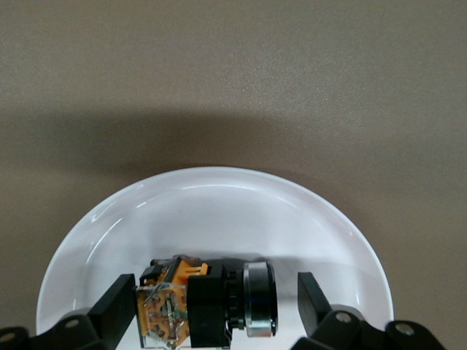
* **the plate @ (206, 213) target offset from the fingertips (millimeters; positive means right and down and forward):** [-4, -42, -11]
